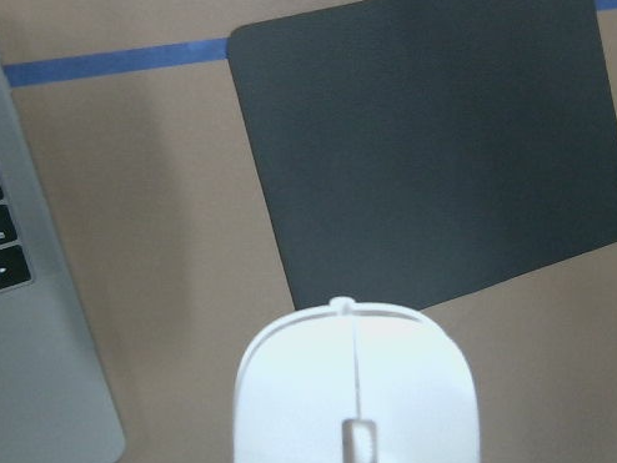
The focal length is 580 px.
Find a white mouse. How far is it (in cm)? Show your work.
Location: (355, 393)
Edge pixels: (235, 398), (475, 398)
Size in pixels = 475 − 235 = 240 px
Actual size ≈ 5.4 cm
Distance = focal length × actual size / size in pixels = 580 × 5.4 / 240 = 13.1 cm
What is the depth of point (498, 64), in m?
0.314
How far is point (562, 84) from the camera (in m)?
0.325
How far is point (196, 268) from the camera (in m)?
0.283
